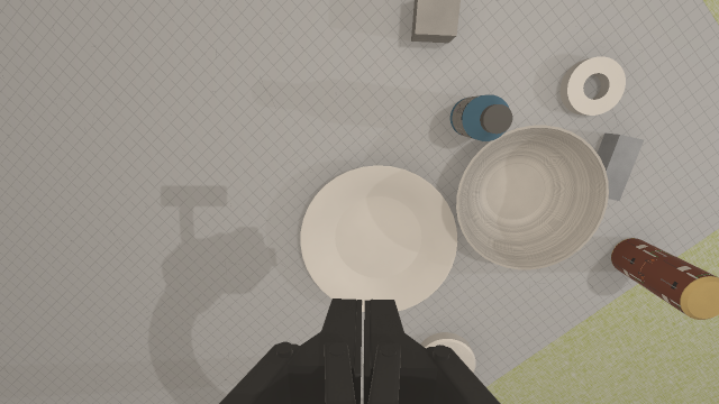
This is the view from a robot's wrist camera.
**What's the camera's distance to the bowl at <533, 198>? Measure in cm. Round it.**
~52 centimetres

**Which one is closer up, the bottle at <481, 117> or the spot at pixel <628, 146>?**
the bottle at <481, 117>

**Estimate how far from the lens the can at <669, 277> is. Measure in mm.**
~435 millimetres

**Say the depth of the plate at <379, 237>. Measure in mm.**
~543 millimetres

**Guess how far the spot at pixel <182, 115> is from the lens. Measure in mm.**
~515 millimetres

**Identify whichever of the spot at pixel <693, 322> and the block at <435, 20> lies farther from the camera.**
the spot at pixel <693, 322>

